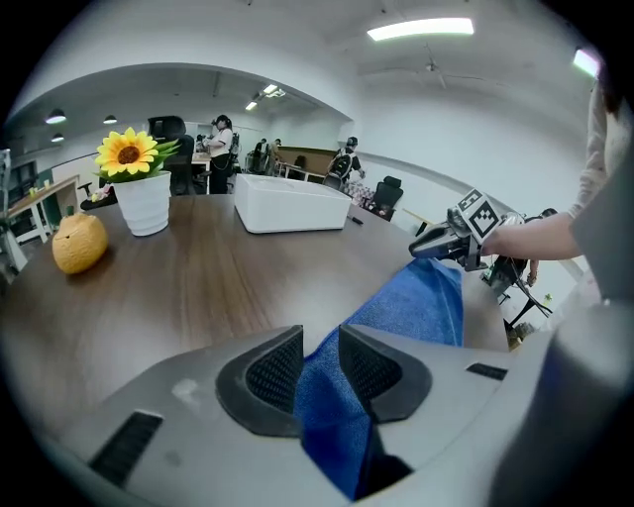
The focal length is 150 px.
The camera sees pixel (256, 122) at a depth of 4.03 m.
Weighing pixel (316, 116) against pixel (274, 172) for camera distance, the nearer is pixel (316, 116).
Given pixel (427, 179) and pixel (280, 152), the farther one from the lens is pixel (280, 152).
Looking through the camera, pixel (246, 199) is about 0.25 m away.
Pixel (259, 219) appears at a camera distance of 0.26 m.
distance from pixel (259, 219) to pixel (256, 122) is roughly 6.31 m
